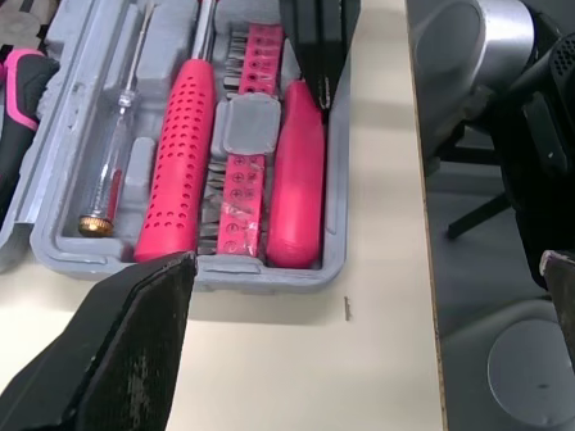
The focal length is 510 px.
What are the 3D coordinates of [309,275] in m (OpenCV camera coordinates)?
(0.009, 0.022, 0.190)

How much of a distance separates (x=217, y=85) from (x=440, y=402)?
17.0cm

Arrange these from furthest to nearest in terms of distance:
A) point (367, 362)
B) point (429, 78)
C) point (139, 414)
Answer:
point (429, 78)
point (367, 362)
point (139, 414)

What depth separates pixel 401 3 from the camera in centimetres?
28.2

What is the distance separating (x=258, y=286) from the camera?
19.4cm

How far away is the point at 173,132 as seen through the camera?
0.220 meters

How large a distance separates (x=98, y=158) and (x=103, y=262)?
52 millimetres

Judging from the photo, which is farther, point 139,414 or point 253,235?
point 253,235

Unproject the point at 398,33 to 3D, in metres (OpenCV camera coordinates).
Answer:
(0.060, -0.098, 0.272)

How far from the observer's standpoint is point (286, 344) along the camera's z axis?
19.4 centimetres

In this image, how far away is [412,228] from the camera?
0.716 ft

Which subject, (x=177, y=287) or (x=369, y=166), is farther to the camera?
(x=369, y=166)

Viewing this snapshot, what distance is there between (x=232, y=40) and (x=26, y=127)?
101 millimetres

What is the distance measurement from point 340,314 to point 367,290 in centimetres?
1.5

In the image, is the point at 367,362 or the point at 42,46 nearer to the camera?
the point at 367,362

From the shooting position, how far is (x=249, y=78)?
23.8cm

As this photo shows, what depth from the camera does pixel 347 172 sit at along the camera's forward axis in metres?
0.217

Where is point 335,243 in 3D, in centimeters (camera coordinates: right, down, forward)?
(1.9, 1.1, 19.9)

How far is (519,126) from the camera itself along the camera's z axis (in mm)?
289

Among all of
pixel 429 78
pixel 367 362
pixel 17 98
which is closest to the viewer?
pixel 367 362

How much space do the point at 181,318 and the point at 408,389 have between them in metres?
0.123

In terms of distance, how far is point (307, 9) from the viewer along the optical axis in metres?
0.203

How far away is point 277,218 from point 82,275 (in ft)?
0.249
